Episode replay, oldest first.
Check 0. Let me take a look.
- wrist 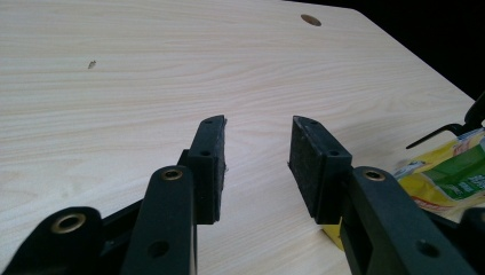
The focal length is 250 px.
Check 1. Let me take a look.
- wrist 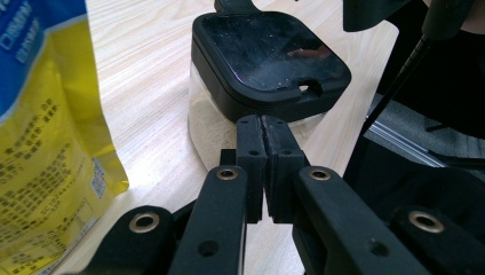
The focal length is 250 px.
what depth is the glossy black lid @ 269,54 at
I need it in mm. 126
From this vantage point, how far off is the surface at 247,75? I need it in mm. 112
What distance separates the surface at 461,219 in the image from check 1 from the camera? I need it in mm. 252
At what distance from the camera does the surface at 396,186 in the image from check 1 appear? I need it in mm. 290
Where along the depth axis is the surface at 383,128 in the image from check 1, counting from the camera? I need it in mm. 1266
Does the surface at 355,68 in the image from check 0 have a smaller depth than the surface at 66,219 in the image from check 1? no
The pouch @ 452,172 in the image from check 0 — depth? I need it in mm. 174
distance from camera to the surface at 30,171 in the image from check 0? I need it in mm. 181
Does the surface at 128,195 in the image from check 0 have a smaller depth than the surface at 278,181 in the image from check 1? no
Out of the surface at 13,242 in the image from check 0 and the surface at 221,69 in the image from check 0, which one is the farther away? surface at 221,69 in the image from check 0
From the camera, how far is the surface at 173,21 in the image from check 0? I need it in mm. 373
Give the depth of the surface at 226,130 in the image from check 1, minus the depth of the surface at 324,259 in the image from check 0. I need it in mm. -82
